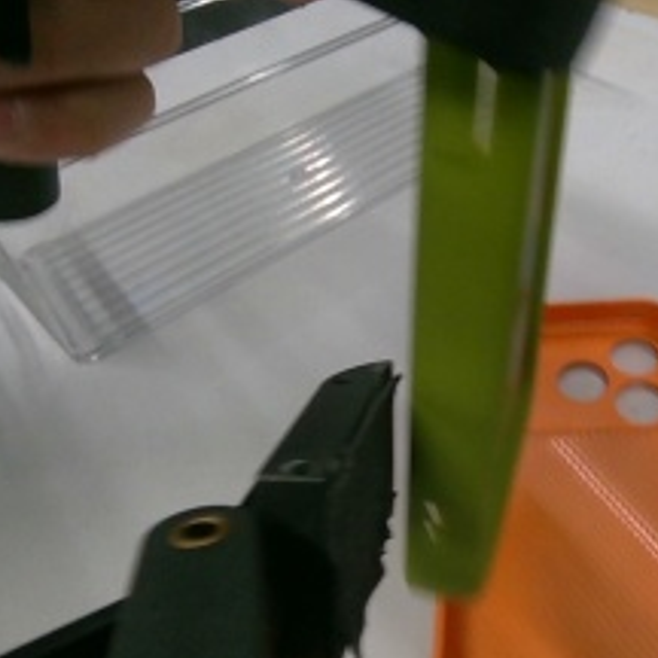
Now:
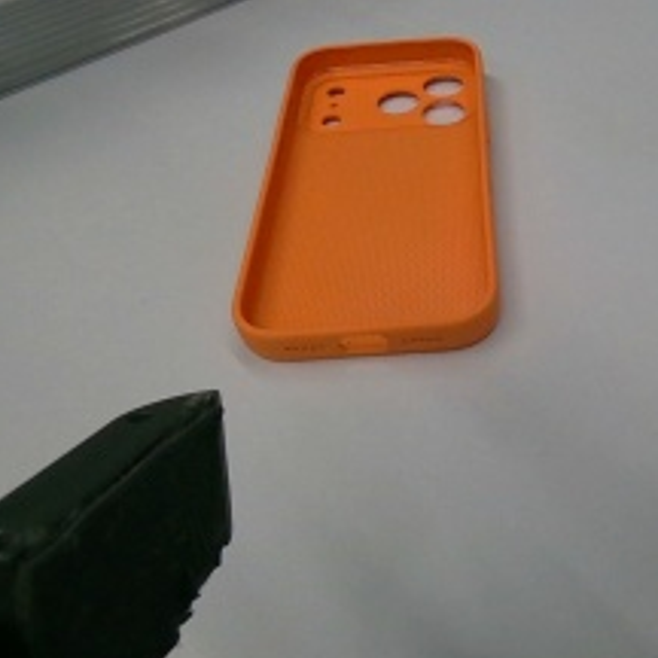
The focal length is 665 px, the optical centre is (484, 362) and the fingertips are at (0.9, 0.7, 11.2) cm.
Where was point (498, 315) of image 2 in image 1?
out of view
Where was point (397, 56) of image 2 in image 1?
[578, 316]
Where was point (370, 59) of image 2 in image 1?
[546, 319]
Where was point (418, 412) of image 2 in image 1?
out of view
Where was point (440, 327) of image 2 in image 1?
out of view
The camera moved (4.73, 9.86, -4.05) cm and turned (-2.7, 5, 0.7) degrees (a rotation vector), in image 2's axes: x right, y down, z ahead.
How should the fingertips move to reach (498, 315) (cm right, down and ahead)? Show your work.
Same point in image 1: out of view, so can't triangulate
Depth by eye ~ 18.7 cm
Right of the camera = (x - centre x) * depth / focal length = (498 - 484) * 18.7 / 665 = 0.4 cm
Down from the camera = (y - centre y) * depth / focal length = (315 - 362) * 18.7 / 665 = -1.3 cm
Offset = (right, down, depth) - fingertips = (0.4, -1.3, 18.7) - (0.9, 0.7, 11.2) = (-0.5, -2.0, 7.5) cm
Between the fingers? no
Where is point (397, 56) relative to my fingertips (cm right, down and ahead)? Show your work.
Same point in image 1: (578, 316)
Lens distortion: small
Corrected for the turn = (578, 316) rotated by (2.7, -5, -0.7) degrees = (519, 284)
Shift in y = 284 - 56 = 228 px
Pixels from centre = 284 - 362 = -78 px
Depth = (focal length * move down - pixels from centre * move ahead) / shift = (665 * 9.86 - (-78) * (-4.05)) / 228 = (6556.9 - 315.9) / 228 = 6241 / 228 = 27.4 cm
Right of the camera = (x - centre x) * depth / focal length = (397 - 484) * 27.4 / 665 = -3.6 cm
Down from the camera = (y - centre y) * depth / focal length = (56 - 362) * 27.4 / 665 = -12.6 cm
Offset = (right, down, depth) - fingertips = (-3.6, -12.6, 27.4) - (0.9, 0.7, 11.2) = (-4.5, -13.3, 16.2) cm
Between the fingers? no
